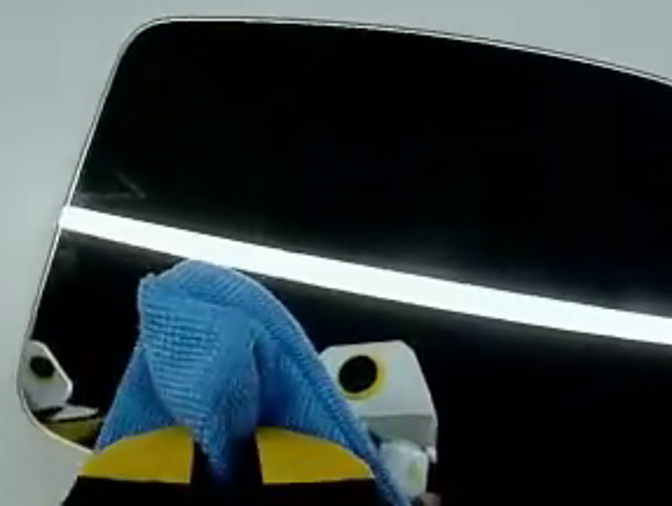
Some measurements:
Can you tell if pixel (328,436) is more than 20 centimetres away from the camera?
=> No
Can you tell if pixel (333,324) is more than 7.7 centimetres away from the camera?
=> Yes
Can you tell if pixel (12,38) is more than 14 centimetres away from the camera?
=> Yes
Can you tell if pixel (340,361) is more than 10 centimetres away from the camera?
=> Yes
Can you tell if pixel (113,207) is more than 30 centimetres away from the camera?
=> No
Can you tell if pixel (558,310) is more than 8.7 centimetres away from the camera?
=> Yes
